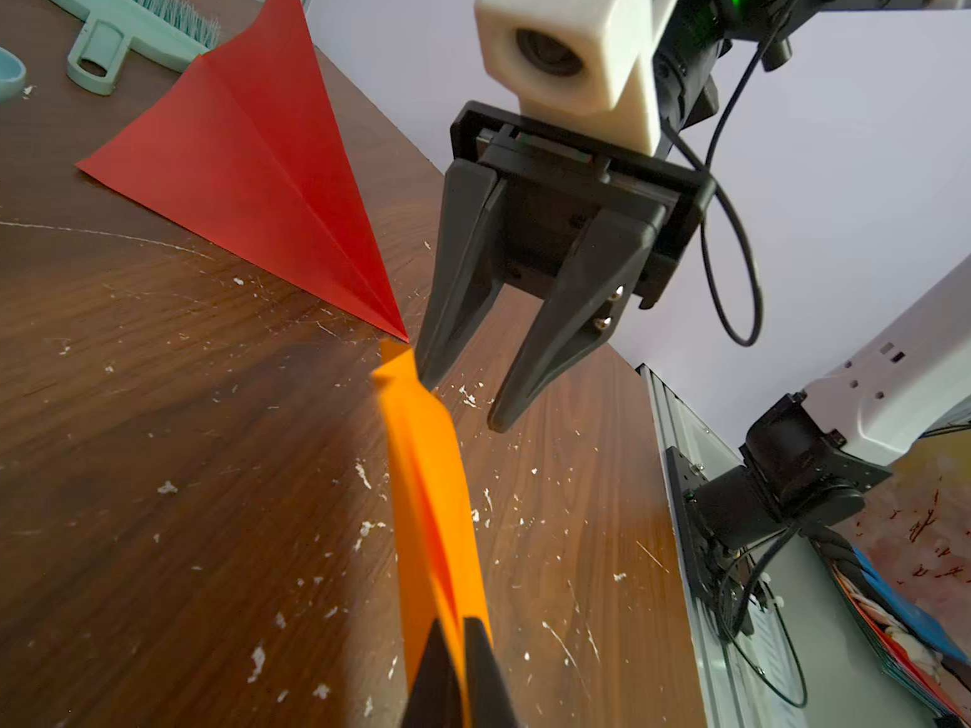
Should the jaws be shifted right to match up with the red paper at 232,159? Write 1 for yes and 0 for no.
0
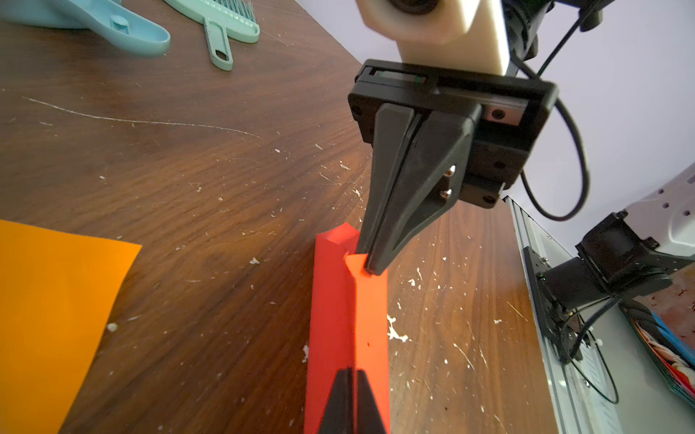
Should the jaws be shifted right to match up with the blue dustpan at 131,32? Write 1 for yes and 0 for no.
0
